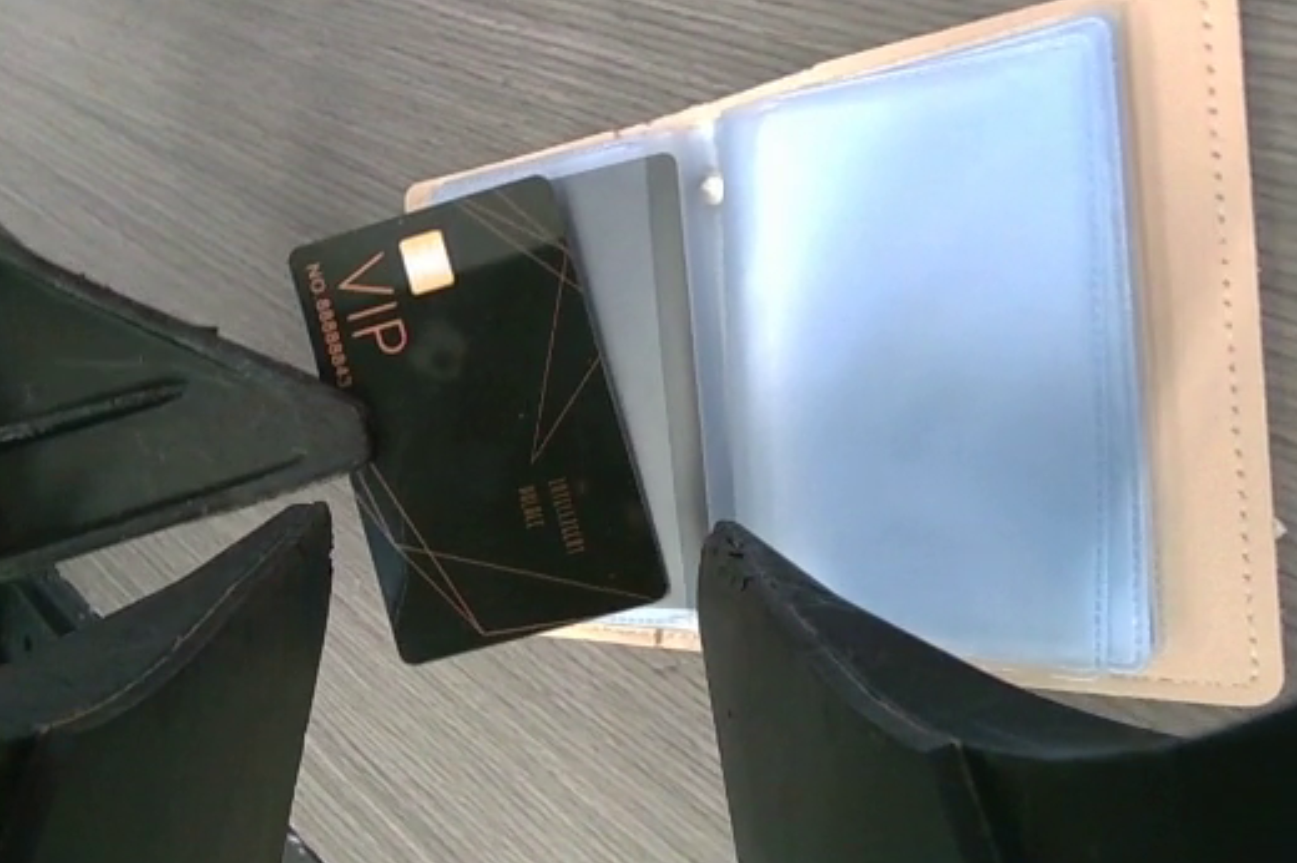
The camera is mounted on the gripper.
If the tan card holder at (1213,530) were knocked straight sideways toward the farther of the photo's left and right edges, which edge would it head for, left or right? -> left
After flipping this image so left swaps with right, is the tan card holder at (1213,530) on the left or right? -> left
